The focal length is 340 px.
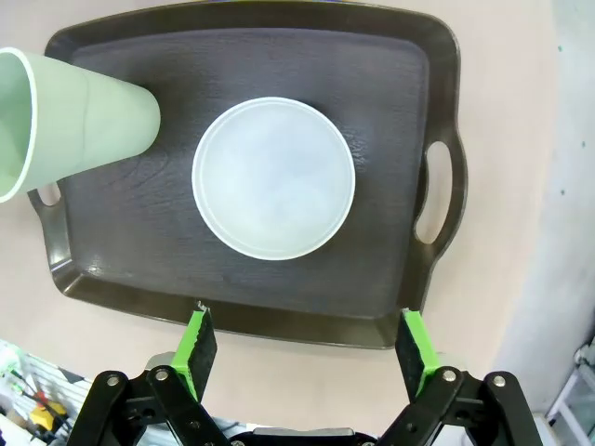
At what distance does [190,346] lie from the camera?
4.38 inches

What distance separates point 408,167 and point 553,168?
4.167ft

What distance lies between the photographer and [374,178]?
0.27 metres

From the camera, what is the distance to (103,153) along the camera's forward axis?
0.661 feet

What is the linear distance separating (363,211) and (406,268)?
65 millimetres

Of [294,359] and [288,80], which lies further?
[294,359]

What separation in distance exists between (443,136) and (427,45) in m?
0.08

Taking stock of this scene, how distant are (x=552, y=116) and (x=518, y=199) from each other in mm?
90

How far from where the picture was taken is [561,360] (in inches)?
52.73

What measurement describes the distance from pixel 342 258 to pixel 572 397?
7.049ft

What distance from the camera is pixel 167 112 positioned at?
0.27 meters

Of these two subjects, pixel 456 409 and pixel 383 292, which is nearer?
pixel 456 409

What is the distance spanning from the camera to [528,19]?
220mm

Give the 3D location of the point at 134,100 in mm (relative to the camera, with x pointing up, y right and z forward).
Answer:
(100, -129, 226)

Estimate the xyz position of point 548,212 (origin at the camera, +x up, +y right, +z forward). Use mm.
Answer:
(75, 1034, 1147)

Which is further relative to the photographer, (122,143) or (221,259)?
(221,259)

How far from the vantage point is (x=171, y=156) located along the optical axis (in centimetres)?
28.0

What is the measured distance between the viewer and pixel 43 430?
55.2 centimetres

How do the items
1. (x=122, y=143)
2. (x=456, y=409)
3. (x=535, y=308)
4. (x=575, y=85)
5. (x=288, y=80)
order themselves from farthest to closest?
(x=535, y=308), (x=575, y=85), (x=288, y=80), (x=122, y=143), (x=456, y=409)

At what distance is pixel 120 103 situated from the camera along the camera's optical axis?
20.2 centimetres

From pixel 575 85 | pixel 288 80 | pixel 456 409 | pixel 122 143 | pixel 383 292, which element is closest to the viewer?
pixel 456 409

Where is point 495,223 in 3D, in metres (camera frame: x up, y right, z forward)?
(0.006, 0.181, 0.279)

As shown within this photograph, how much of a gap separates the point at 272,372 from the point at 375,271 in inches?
6.27
